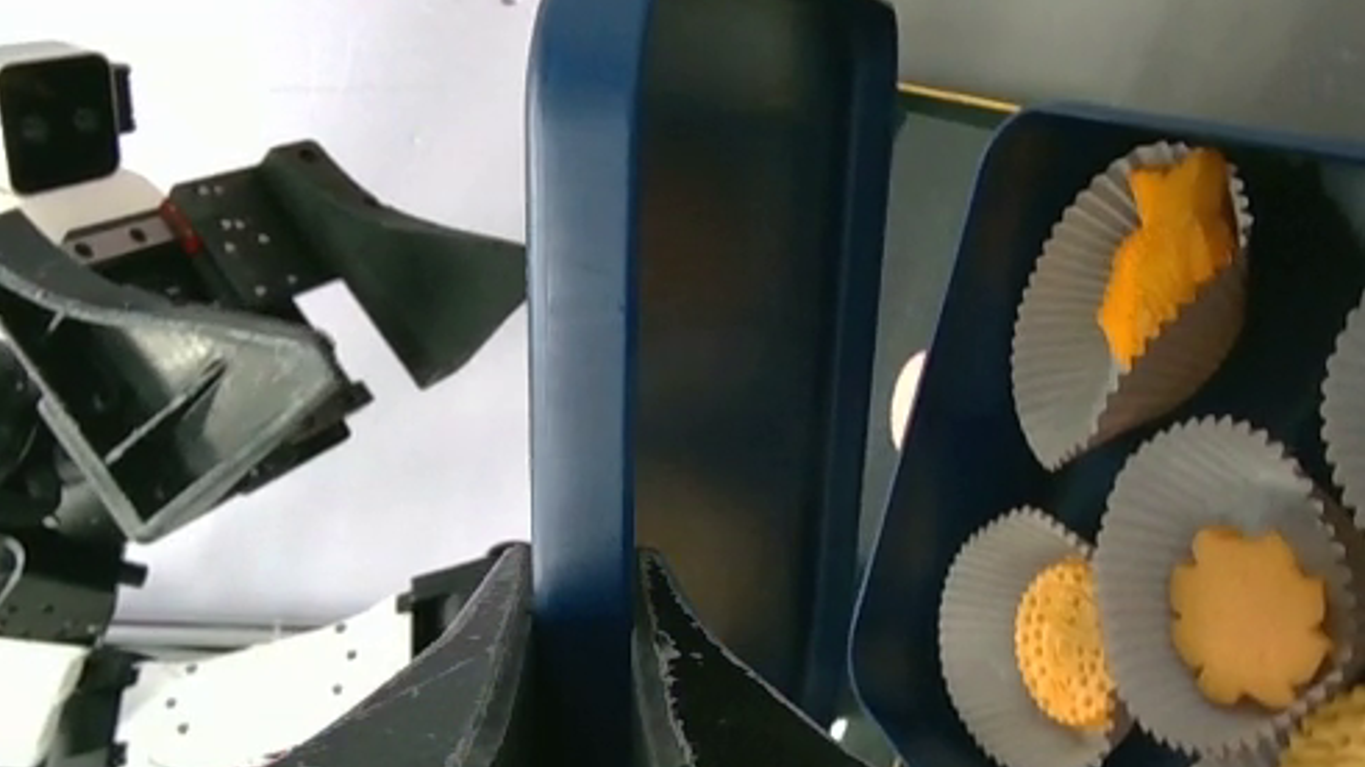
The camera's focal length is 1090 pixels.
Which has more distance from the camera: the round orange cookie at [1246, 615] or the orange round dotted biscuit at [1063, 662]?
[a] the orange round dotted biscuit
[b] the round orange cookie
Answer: a
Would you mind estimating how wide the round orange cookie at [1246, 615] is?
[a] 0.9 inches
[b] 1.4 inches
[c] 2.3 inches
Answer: b
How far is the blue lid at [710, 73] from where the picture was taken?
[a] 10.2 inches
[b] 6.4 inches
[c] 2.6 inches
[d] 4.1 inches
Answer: b
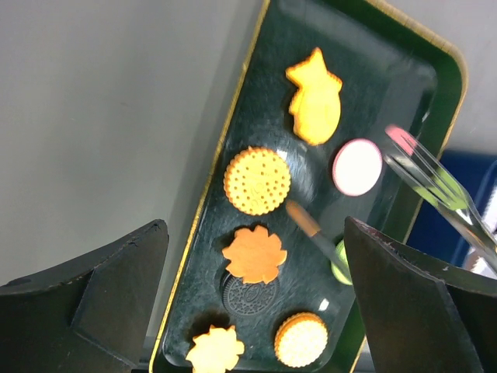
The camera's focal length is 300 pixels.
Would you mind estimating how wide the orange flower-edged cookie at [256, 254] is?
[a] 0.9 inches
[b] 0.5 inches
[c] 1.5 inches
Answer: c
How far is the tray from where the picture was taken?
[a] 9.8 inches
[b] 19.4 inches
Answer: a
